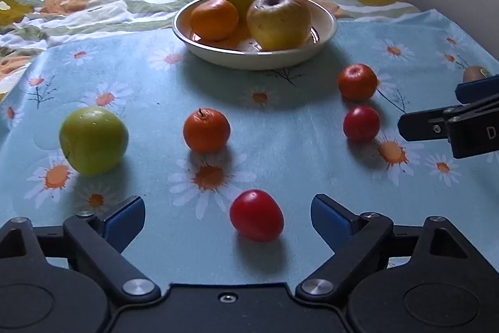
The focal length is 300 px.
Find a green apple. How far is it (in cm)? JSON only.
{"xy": [94, 138], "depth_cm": 20.8}
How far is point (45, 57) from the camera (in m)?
0.385
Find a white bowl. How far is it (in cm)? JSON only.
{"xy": [247, 57], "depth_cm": 28.8}
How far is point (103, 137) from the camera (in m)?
0.212
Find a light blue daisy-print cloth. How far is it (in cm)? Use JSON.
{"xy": [288, 147], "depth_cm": 24.6}
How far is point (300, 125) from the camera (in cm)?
26.3
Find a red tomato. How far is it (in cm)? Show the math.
Pixel: (256, 215)
Opposite edges: (239, 196), (275, 238)
Span in pixels = √((275 − 239)² + (238 − 196)²) = 55 px
True span ≈ 3.5 cm
Distance = focal length × true span / span in pixels = 300 × 3.5 / 55 = 19.1 cm
